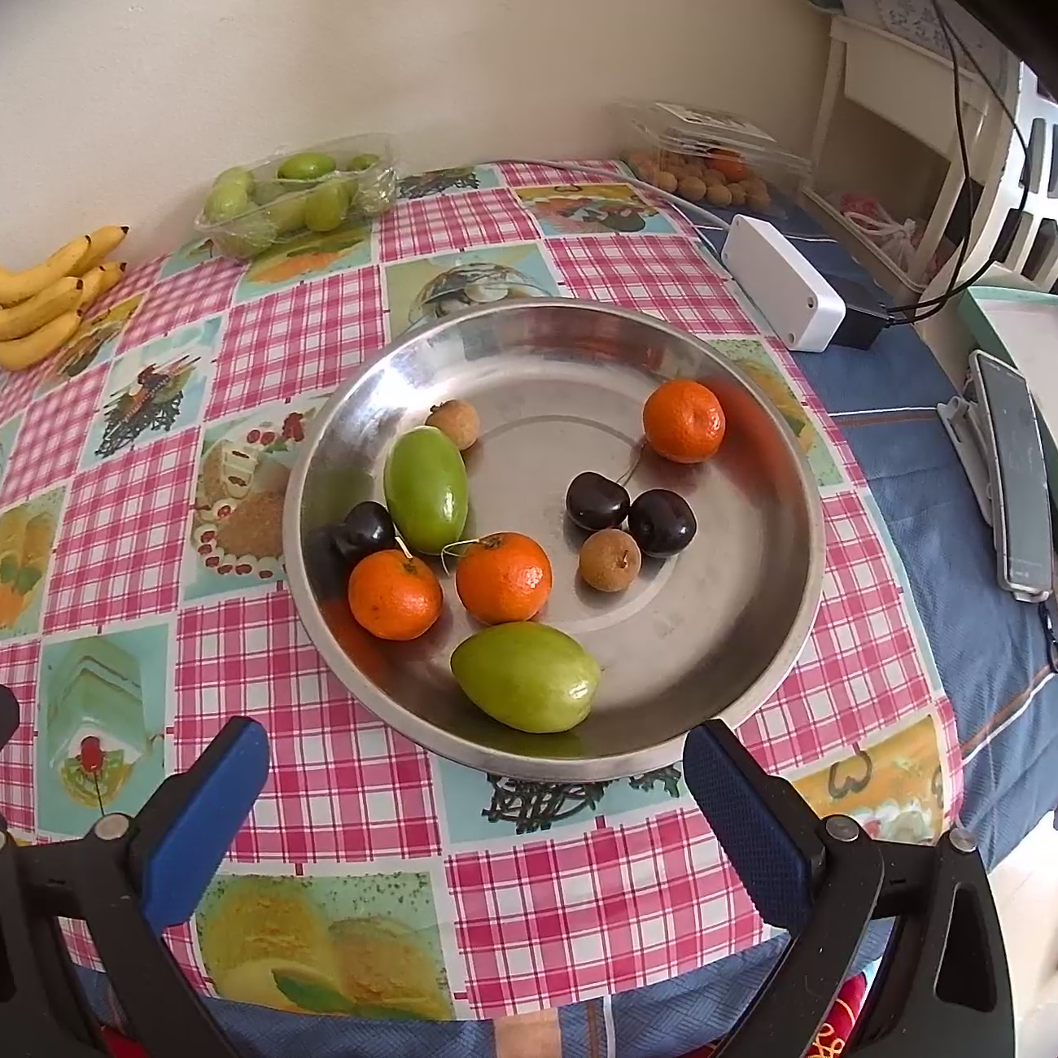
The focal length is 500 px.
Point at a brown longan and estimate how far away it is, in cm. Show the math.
Location: (610, 560)
Edge pixels: (608, 593), (611, 528)
Size in the image = sqrt((611 - 608)**2 + (593 - 528)**2) = 65 px
Physical size ~ 2.6 cm
Depth = focal length * physical size / size in the image = 500 * 2.6 / 65 = 20.0 cm
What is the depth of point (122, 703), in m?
0.21
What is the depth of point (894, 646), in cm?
18.2
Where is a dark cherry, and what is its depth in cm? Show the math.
Location: (366, 530)
Edge pixels: (333, 540), (392, 521)
Size in the image = sqrt((392 - 333)**2 + (540 - 521)**2) = 62 px
Physical size ~ 2.7 cm
Depth = focal length * physical size / size in the image = 500 * 2.7 / 62 = 21.8 cm
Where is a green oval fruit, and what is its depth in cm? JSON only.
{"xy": [526, 676], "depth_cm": 16.6}
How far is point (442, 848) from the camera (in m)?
0.17
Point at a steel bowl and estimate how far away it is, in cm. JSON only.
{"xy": [749, 570], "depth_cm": 20.2}
